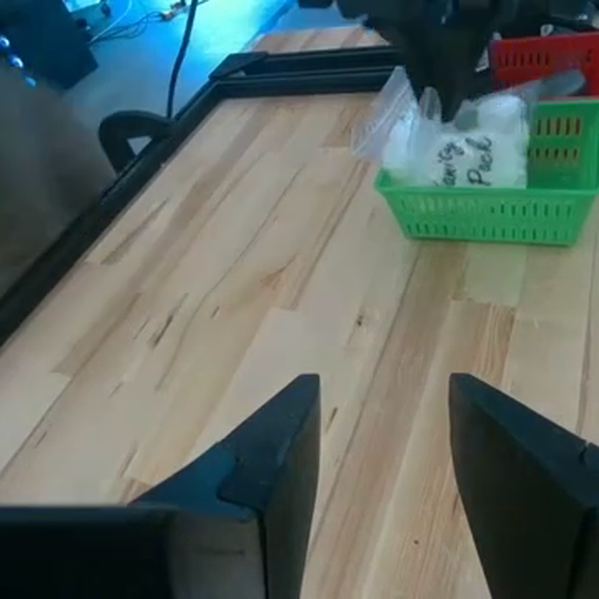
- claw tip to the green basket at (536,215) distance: 291 millimeters
